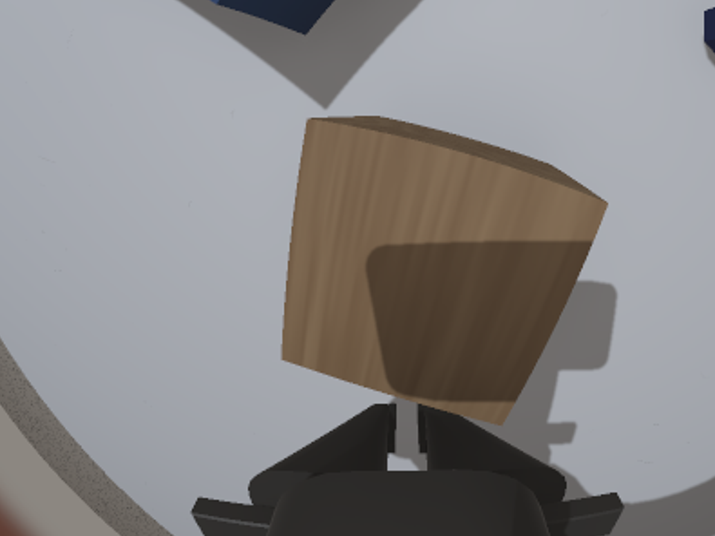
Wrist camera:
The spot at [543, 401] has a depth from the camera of 133 millimeters.
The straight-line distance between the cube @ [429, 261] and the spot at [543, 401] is 103 millimeters.
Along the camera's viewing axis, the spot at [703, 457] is 118 millimeters out.
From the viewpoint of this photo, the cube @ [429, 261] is 68 millimeters away.
